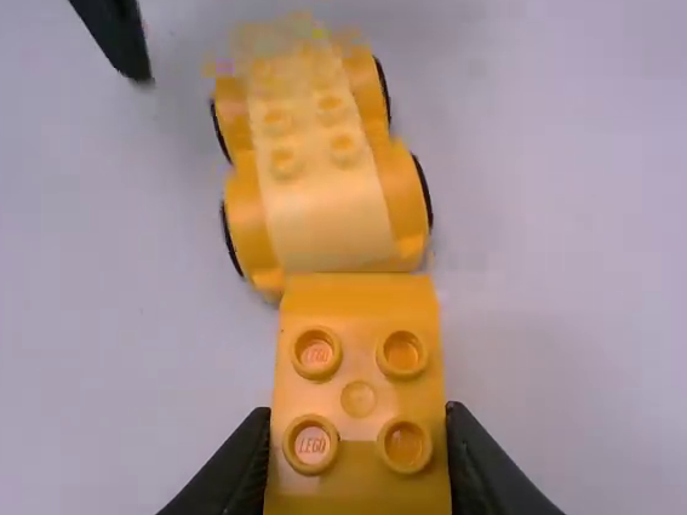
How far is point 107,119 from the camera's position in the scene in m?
0.202

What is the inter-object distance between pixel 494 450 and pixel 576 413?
66mm

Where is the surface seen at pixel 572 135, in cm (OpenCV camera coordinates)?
(8.3, -4.4, 17.0)

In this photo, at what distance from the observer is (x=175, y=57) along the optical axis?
21.7 centimetres

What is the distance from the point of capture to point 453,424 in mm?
81

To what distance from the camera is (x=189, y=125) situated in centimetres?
19.4

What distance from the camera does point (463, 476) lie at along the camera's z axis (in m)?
0.071

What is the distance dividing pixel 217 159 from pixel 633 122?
0.155m

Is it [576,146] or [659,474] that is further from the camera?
[576,146]

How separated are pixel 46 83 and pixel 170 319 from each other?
14.5 centimetres

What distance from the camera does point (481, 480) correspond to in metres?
0.064

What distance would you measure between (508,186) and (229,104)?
0.096 metres

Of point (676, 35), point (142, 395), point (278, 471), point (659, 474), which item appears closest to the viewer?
point (278, 471)

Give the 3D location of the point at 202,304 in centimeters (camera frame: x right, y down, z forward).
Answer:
(-4.5, 1.5, 15.3)

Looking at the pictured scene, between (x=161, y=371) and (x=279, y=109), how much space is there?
8.5cm

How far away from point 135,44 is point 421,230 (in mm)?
92

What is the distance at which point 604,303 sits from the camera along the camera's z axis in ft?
0.453

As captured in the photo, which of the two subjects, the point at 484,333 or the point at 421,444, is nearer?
the point at 421,444

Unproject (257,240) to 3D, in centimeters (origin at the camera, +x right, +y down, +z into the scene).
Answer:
(-2.3, -0.5, 12.7)

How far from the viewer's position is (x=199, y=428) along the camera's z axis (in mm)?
134

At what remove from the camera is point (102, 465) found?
0.132 metres

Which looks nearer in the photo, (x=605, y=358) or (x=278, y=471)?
(x=278, y=471)

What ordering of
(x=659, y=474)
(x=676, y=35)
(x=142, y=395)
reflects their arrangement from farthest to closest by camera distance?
(x=676, y=35)
(x=142, y=395)
(x=659, y=474)
